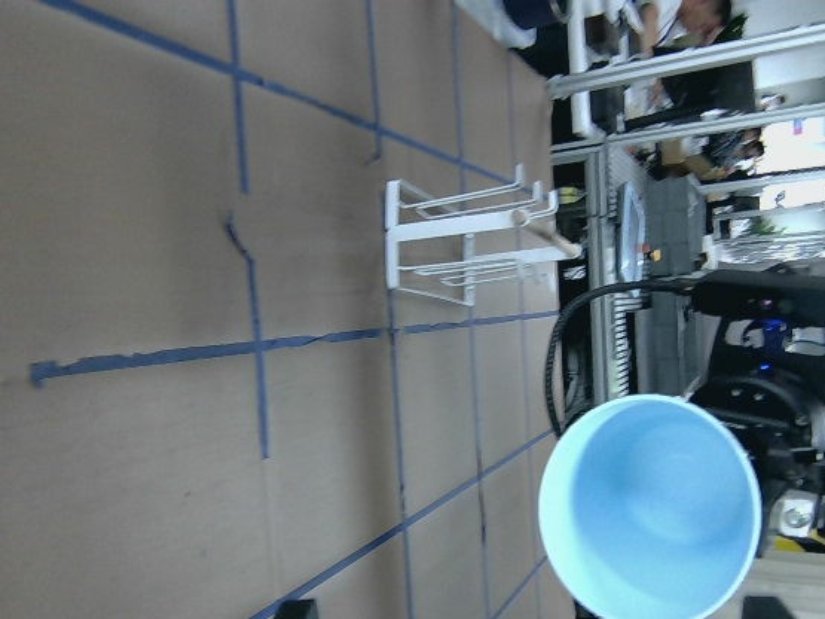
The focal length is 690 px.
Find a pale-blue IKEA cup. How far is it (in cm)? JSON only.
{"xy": [648, 497], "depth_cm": 30.6}
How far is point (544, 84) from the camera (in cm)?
143.1
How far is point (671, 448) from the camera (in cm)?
30.0
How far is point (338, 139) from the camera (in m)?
0.741
